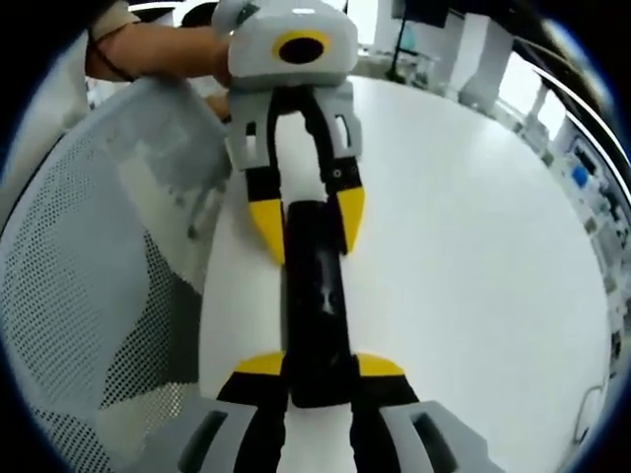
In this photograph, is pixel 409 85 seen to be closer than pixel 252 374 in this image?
No

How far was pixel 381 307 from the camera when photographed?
0.483 feet

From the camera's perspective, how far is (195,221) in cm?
113.4

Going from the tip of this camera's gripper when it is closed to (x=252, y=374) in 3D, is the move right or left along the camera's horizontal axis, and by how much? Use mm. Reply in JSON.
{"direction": "left", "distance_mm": 39}

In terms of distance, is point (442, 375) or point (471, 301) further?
point (471, 301)

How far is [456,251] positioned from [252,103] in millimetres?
219

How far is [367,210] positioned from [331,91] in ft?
0.373

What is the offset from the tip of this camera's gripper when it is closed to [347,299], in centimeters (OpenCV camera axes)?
(1.1, -2.1, 2.3)

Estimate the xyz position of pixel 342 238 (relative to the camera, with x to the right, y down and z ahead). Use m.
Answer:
(0.019, -0.010, 0.155)

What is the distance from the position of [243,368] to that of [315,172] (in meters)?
0.197

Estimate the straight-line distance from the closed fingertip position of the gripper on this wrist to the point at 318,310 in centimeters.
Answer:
2.1

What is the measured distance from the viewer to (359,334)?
5.41 inches

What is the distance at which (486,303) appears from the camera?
149 millimetres

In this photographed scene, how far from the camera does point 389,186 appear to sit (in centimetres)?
21.3

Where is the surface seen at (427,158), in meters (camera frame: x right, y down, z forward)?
(0.161, -0.139, 0.253)

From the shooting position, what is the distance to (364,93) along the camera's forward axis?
0.391 meters

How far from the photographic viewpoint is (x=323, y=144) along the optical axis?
135mm

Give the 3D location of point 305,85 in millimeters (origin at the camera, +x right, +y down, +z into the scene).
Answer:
(-9, -118, 112)

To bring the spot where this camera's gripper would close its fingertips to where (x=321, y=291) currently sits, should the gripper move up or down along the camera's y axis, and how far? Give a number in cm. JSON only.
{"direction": "up", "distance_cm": 3.0}

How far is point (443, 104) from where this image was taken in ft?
1.476

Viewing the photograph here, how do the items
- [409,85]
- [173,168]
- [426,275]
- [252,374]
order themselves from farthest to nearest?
[409,85] > [173,168] > [426,275] > [252,374]

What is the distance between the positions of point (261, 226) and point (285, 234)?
2.0cm

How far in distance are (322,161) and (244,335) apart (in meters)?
0.136

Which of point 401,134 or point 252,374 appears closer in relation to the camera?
point 252,374

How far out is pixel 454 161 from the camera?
0.262 meters

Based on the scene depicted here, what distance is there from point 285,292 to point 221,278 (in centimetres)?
5.3

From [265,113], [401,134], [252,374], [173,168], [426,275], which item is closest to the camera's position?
[252,374]
